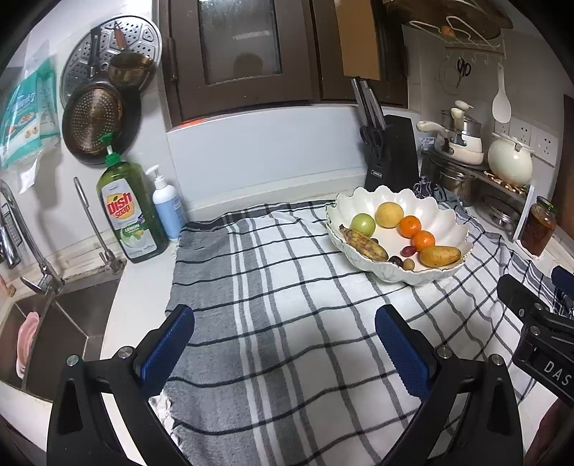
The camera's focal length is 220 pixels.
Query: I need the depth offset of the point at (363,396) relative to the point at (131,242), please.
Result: -8.2 inches
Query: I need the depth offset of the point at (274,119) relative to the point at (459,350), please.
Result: 10.5 inches
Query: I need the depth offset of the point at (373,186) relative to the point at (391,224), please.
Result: 5.9 inches
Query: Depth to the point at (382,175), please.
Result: 20.7 inches
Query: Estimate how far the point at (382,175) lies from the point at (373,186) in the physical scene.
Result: 1.9 inches
